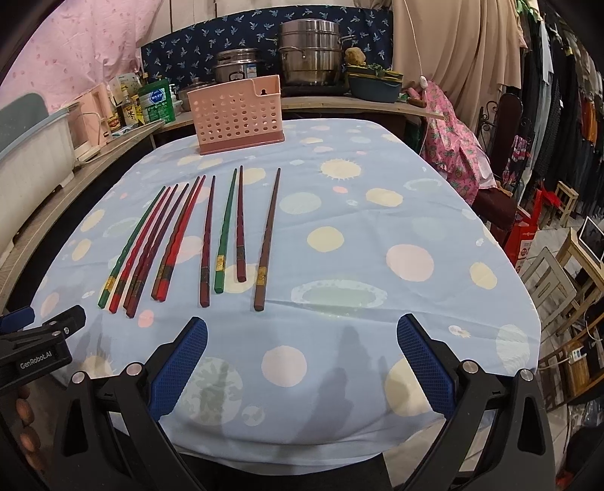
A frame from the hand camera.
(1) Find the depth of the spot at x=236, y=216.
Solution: 26.1 cm.
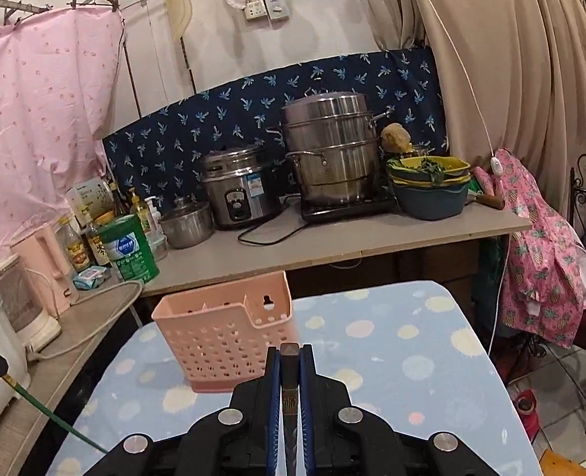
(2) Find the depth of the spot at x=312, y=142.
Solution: 82.5 cm.
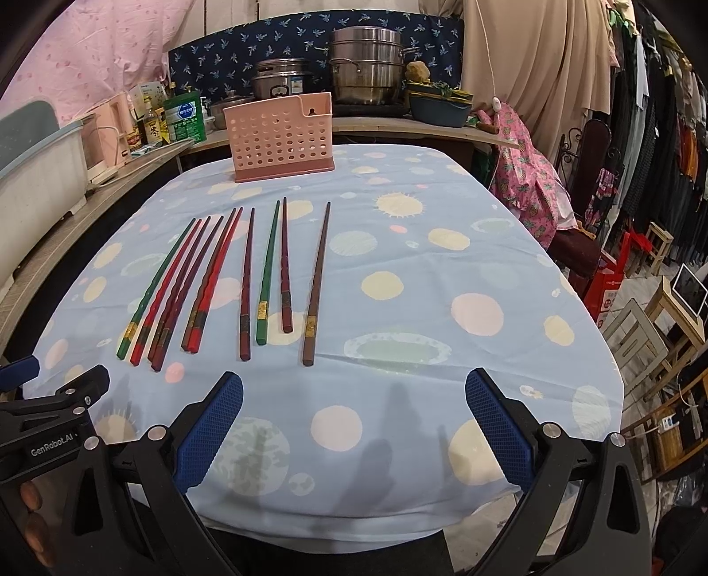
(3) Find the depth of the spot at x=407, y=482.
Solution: 12.0 cm.
